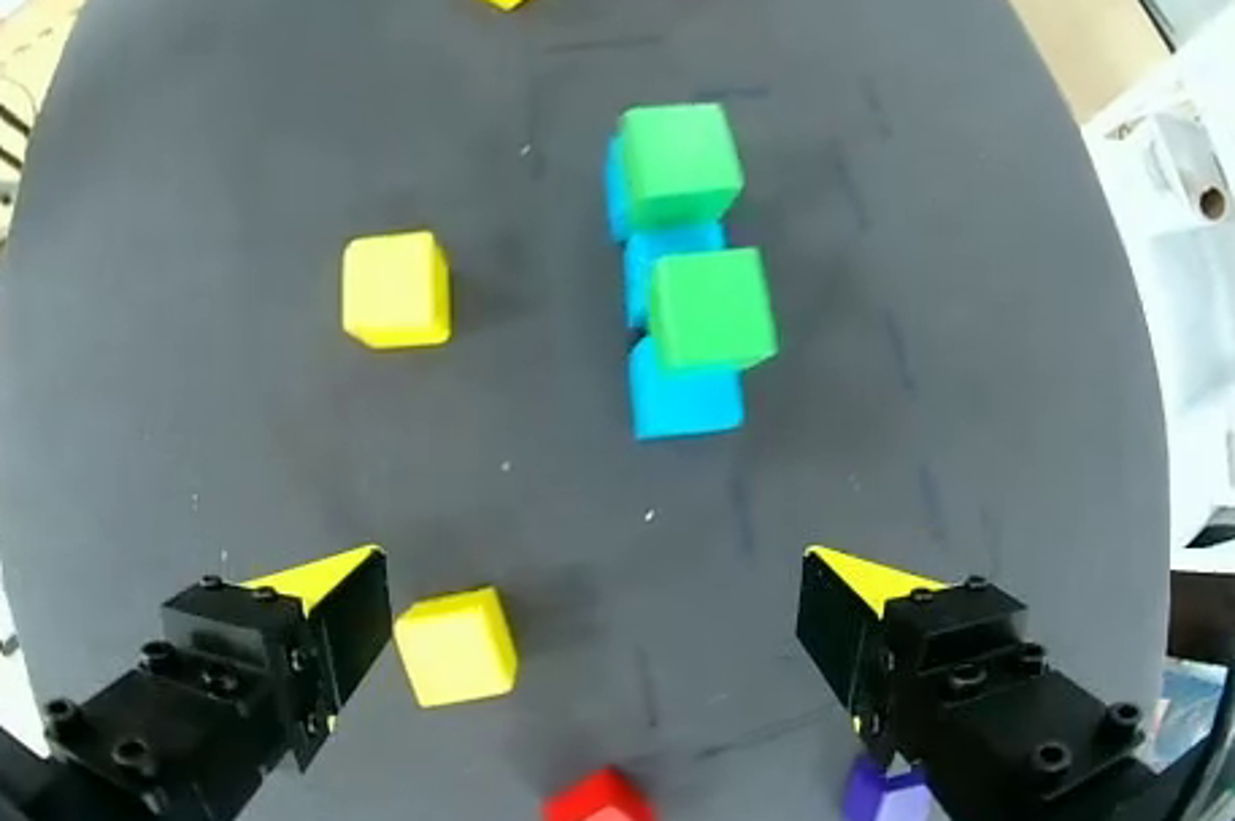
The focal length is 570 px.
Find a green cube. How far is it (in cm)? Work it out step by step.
Pixel: (714, 322)
Opposite edges: (649, 309), (768, 309)
Size in pixels = 768 - 649 = 119 px
Real size ~ 3.2 cm
Distance from the camera = focal length * real size / size in pixels = 570 * 3.2 / 119 = 15.3 cm
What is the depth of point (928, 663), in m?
0.063
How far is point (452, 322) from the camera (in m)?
0.201
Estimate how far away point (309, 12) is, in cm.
22.4
